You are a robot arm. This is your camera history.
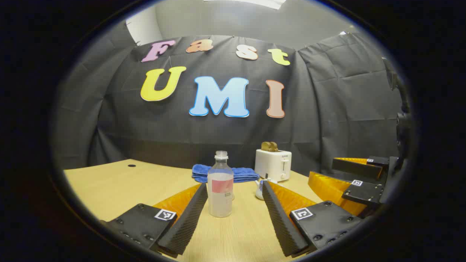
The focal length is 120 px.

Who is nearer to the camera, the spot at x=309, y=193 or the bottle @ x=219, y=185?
bottle @ x=219, y=185

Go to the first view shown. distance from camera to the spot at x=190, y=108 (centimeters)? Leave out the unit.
73.7

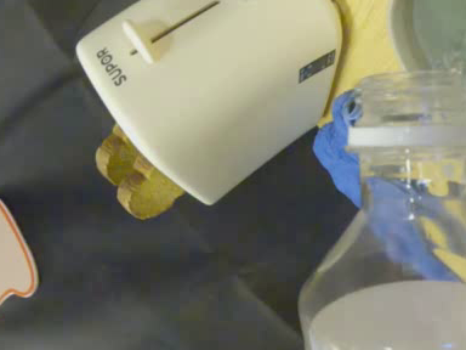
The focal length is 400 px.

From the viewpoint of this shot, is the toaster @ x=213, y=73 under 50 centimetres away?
yes

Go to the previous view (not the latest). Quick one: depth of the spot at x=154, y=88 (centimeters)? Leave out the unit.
72.8

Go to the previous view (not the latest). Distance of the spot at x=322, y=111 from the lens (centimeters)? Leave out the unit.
79.6

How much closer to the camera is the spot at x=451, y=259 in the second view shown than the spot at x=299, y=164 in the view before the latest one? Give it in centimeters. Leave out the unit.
71.3

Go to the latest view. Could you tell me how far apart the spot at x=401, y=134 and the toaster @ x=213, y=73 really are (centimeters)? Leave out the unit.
18.9

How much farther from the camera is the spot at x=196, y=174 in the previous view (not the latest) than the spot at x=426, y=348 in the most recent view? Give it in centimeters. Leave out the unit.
50.1

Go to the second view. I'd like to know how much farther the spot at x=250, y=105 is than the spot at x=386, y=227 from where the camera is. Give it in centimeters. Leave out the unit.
19.4

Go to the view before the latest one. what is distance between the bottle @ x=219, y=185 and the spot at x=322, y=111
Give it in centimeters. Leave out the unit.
101.3

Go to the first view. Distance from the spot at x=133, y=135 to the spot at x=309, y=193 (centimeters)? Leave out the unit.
116.8

